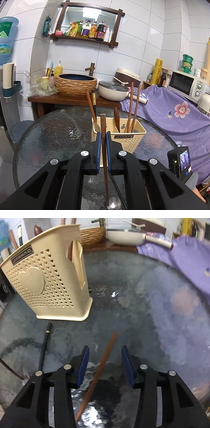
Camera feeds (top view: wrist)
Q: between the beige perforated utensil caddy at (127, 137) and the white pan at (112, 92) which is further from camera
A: The white pan.
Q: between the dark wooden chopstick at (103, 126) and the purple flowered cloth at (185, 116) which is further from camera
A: The purple flowered cloth.
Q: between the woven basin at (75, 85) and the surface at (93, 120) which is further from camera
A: The woven basin at (75, 85).
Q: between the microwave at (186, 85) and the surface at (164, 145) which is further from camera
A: The microwave at (186, 85).
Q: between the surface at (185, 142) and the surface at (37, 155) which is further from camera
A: The surface at (185, 142).
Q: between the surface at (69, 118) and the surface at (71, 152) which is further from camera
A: The surface at (69, 118).
